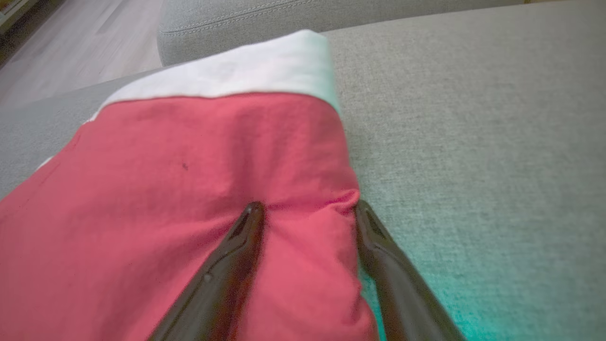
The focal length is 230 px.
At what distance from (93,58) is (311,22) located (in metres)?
1.396

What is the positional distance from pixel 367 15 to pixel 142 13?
5.021ft

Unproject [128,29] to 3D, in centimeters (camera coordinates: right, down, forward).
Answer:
(-91.0, -83.4, 116.8)

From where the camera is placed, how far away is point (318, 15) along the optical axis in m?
0.303

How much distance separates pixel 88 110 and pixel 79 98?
3.9 cm

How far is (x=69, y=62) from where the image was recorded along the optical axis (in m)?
1.163

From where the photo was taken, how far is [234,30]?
1.046 feet

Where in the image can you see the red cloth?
(165,190)

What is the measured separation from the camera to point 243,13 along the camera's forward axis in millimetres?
309

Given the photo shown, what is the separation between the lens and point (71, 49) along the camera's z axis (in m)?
1.243

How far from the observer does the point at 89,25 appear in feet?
4.397

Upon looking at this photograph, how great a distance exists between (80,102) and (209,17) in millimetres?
207

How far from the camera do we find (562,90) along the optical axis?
11.3cm

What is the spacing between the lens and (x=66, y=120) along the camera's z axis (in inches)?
7.58

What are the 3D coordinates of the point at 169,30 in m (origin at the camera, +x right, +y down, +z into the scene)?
(-0.202, -0.241, 0.343)
